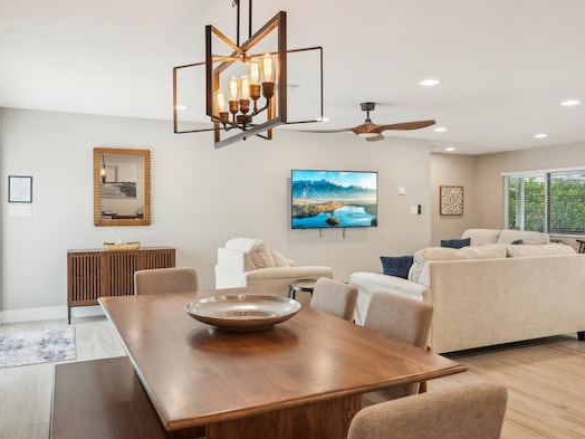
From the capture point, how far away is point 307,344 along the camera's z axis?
1704mm

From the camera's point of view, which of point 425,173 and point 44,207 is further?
point 425,173

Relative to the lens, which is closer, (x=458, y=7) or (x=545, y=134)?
(x=458, y=7)

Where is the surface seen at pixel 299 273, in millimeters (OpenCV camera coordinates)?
(67, 502, 4367)

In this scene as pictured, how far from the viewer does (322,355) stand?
1570 mm

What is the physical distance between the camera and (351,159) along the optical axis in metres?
7.05

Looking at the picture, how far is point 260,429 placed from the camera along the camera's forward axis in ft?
5.18

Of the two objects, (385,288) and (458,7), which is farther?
(385,288)

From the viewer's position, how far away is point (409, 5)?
2.65 m

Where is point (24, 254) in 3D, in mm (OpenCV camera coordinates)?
(-2982, 384, 5102)

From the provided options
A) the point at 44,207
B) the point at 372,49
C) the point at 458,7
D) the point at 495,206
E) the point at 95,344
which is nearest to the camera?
the point at 458,7

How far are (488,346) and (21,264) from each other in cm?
488

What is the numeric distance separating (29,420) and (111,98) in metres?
3.12

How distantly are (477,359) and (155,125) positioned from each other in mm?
4378

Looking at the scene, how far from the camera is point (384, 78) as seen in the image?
4.09 metres

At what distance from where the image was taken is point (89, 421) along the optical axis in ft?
5.49

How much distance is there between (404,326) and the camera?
6.54ft

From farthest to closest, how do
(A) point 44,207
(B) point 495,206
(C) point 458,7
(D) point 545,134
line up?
1. (B) point 495,206
2. (D) point 545,134
3. (A) point 44,207
4. (C) point 458,7

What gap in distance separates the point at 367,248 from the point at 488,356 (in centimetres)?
331

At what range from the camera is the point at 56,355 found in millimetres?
3857

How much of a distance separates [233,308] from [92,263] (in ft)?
11.3

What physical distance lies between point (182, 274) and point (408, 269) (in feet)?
6.99

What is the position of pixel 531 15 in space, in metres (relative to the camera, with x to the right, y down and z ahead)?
(1.42, -1.21, 2.79)
